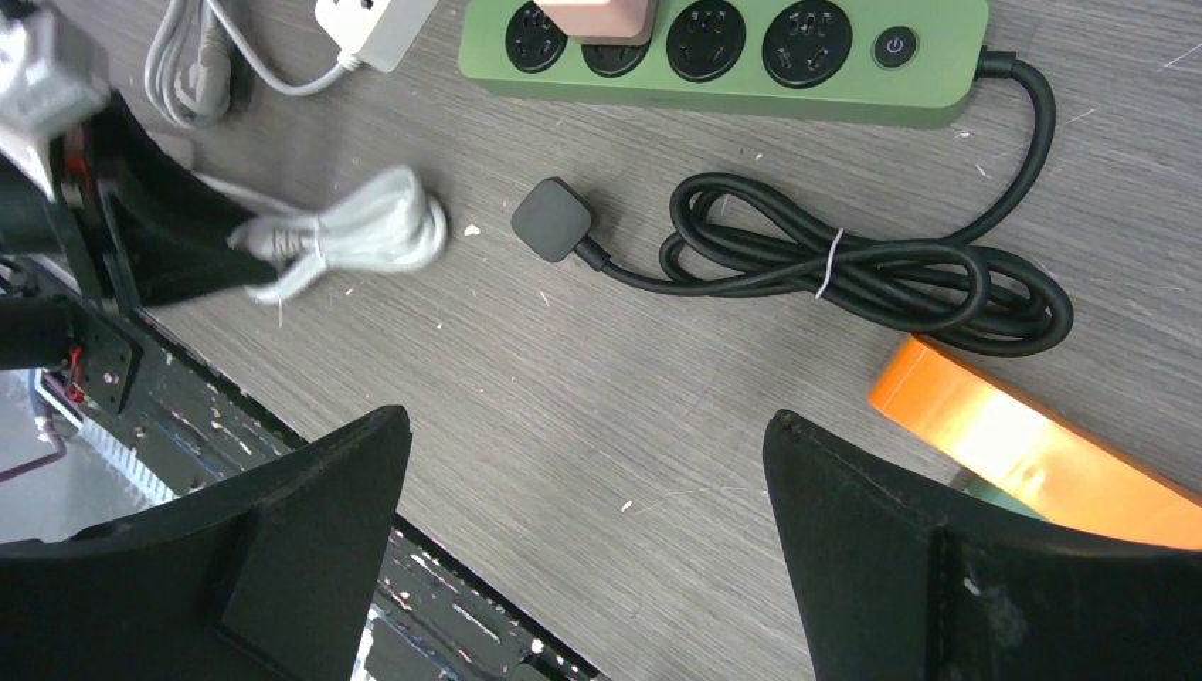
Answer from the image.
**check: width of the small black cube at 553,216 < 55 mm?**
Yes

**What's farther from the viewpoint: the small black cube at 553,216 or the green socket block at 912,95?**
small black cube

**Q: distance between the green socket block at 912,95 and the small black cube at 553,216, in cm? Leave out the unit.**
16

